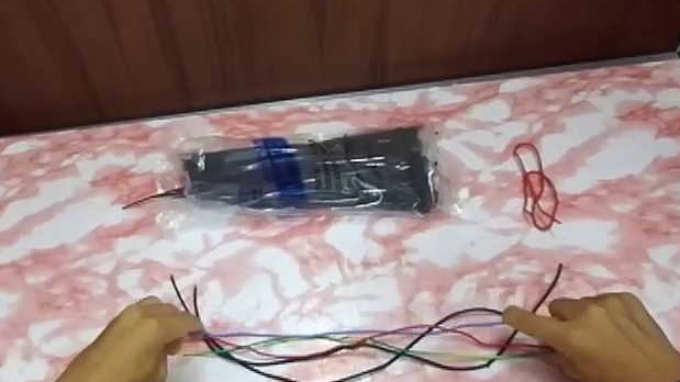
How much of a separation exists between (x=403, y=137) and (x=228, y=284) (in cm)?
30.4

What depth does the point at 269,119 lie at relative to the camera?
2.716 feet

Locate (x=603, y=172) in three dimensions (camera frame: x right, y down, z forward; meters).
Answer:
(0.325, -0.021, 0.775)

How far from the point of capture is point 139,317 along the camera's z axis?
48.3 cm

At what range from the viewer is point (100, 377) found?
1.487 ft

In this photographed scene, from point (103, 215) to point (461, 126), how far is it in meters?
0.50

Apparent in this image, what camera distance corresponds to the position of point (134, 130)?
2.678 ft

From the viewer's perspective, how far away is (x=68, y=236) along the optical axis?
698mm

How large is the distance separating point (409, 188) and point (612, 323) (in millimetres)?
270

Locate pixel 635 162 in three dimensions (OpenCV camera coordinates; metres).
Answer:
(0.368, -0.033, 0.786)

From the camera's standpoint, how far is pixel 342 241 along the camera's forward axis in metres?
0.70

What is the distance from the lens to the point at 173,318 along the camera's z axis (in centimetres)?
50.2

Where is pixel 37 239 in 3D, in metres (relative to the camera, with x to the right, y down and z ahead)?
(-0.387, 0.061, 0.696)

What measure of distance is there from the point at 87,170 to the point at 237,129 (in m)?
0.22

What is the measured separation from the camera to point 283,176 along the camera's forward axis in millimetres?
721

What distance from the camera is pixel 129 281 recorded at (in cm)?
65.8
